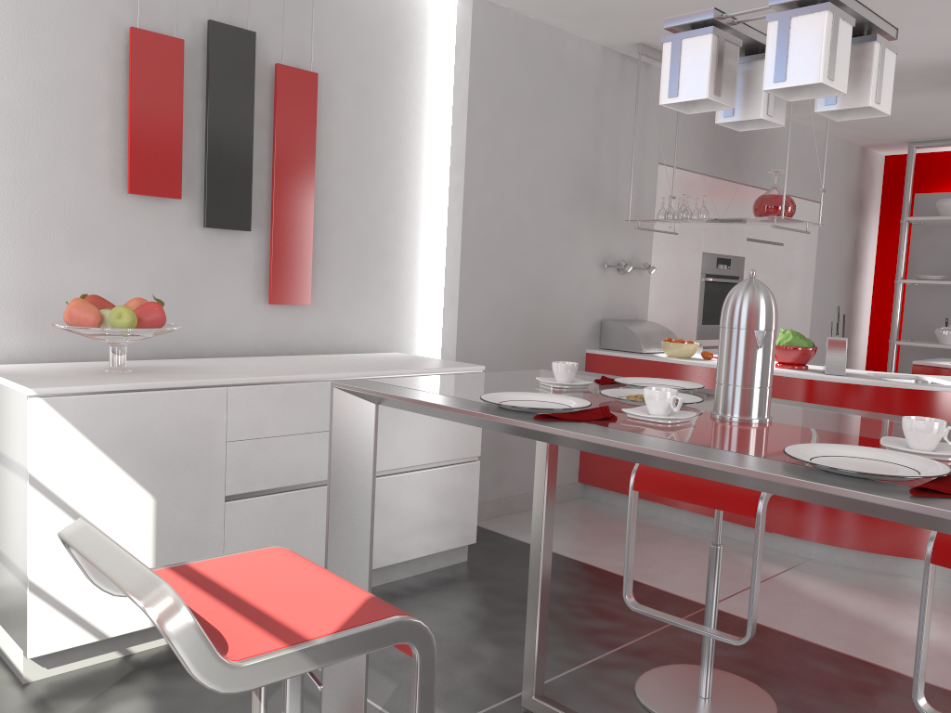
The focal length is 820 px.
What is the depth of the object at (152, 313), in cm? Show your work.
Endpoints: (154, 295), (154, 328)
Physical size ~ 11.0 cm
Size in pixels = 328 - 295 = 33 px
Distance from the camera = focal length * physical size / size in pixels = 820 * 11.0 / 33 = 273.3 cm
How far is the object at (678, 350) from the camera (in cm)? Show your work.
Endpoints: (661, 346), (699, 348)
Physical size ~ 20.6 cm
Size in pixels = sqrt((699 - 661)**2 + (348 - 346)**2) = 38 px
Distance from the camera = focal length * physical size / size in pixels = 820 * 20.6 / 38 = 444.5 cm
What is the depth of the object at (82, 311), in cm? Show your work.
Endpoints: (63, 316), (102, 316)
Physical size ~ 12.7 cm
Size in pixels = 102 - 63 = 39 px
Distance from the camera = focal length * physical size / size in pixels = 820 * 12.7 / 39 = 267.0 cm
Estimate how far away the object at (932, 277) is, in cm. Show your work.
Endpoints: (914, 277), (950, 278)
Physical size ~ 29.6 cm
Size in pixels = sqrt((950 - 914)**2 + (278 - 277)**2) = 36 px
Distance from the camera = focal length * physical size / size in pixels = 820 * 29.6 / 36 = 674.2 cm
